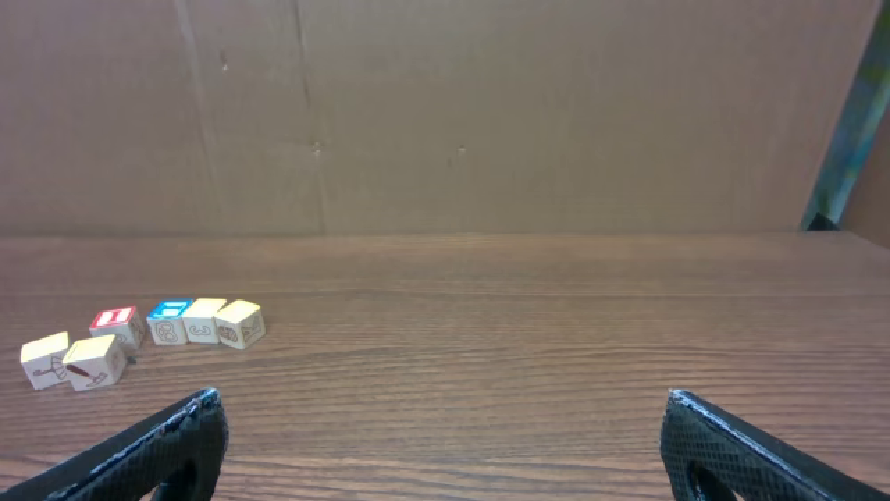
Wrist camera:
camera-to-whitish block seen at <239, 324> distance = 400 millimetres
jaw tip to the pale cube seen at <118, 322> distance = 419 millimetres
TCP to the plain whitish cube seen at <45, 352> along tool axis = 220 millimetres
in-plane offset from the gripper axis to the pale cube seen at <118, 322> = left 289 millimetres / down 154 millimetres
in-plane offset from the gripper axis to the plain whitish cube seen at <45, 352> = left 322 millimetres / down 156 millimetres
